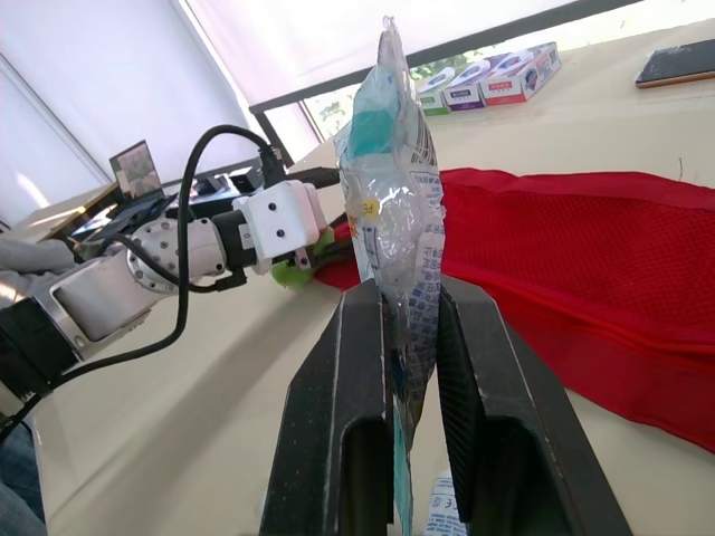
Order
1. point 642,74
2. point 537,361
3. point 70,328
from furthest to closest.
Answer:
point 642,74
point 70,328
point 537,361

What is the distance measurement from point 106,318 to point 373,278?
1.007 ft

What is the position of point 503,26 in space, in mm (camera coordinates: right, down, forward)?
(247, -418, 736)

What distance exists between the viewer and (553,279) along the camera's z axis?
275 millimetres

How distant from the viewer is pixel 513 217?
34.2 centimetres

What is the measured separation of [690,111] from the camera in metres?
0.36

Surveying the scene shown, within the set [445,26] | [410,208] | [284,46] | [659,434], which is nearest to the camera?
[410,208]

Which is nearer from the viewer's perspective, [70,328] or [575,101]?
[70,328]

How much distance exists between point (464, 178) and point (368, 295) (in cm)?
35.6

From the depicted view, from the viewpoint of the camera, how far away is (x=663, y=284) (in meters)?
0.23

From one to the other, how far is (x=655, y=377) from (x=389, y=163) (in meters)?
0.19

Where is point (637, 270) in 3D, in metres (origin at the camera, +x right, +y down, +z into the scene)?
(0.161, 0.000, 0.249)

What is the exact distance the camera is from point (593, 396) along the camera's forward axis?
211mm

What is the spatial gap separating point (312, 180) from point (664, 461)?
302 millimetres

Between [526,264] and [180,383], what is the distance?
32.0 centimetres

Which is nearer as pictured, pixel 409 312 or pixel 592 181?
pixel 409 312

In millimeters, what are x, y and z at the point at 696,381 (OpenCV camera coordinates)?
(149, 49, 190)

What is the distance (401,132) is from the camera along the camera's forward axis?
88 mm

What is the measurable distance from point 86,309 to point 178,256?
7.9cm

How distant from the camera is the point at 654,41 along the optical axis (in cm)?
48.4

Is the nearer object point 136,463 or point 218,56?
point 136,463

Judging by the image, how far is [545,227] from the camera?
317 mm

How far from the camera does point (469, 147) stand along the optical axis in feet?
1.63
